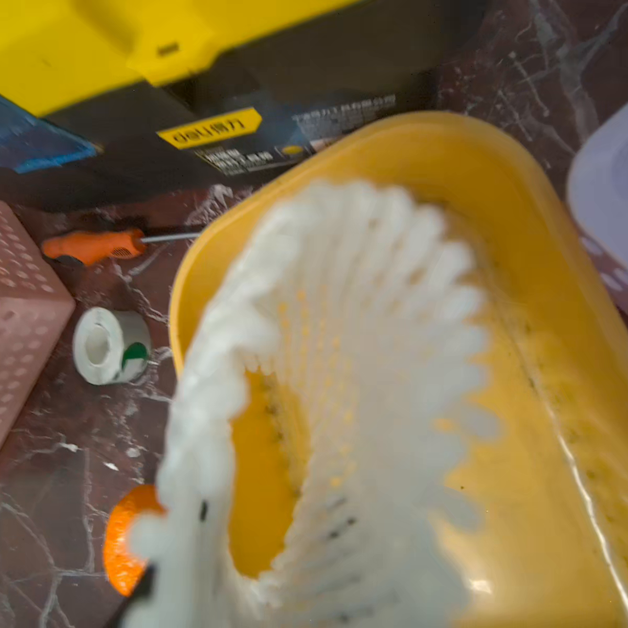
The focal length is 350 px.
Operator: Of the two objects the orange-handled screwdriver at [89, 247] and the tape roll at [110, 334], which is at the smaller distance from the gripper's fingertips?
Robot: the tape roll
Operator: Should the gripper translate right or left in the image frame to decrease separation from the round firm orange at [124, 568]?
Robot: left
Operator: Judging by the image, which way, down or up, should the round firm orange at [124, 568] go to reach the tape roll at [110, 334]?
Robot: up
